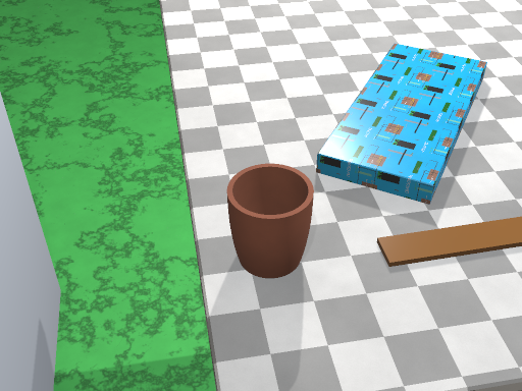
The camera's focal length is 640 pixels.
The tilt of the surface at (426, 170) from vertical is 90°.
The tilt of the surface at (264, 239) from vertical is 3°.
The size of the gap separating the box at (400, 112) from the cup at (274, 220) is 89 mm.
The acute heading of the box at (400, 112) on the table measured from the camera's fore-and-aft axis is 26°.
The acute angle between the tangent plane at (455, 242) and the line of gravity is 90°.
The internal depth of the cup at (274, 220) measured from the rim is 64 mm.
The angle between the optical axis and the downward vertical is 50°.
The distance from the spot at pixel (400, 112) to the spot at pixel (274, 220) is 256 mm.
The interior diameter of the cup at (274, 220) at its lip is 58 mm.
